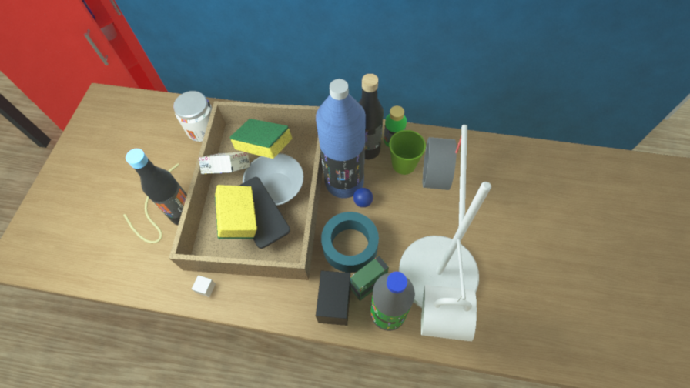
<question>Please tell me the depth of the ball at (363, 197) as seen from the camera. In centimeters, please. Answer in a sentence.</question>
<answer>The distance between the lens and the ball at (363, 197) is 90.0 centimetres.</answer>
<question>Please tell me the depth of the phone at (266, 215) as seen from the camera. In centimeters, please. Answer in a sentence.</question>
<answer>The distance between the lens and the phone at (266, 215) is 87.5 centimetres.</answer>
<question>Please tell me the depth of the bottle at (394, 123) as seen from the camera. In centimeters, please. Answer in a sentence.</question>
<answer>The distance between the lens and the bottle at (394, 123) is 93.1 centimetres.</answer>
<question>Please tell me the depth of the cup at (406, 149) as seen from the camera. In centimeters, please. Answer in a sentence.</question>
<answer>The distance between the lens and the cup at (406, 149) is 97.6 centimetres.</answer>
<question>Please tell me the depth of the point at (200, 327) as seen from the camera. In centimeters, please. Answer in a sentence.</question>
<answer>The distance between the lens and the point at (200, 327) is 152.4 centimetres.</answer>
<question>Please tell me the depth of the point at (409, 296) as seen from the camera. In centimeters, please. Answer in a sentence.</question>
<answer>The distance between the lens and the point at (409, 296) is 67.3 centimetres.</answer>
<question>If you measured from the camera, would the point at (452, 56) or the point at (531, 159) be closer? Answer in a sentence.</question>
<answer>Out of the point at (452, 56) and the point at (531, 159), closest to the camera is the point at (531, 159).</answer>
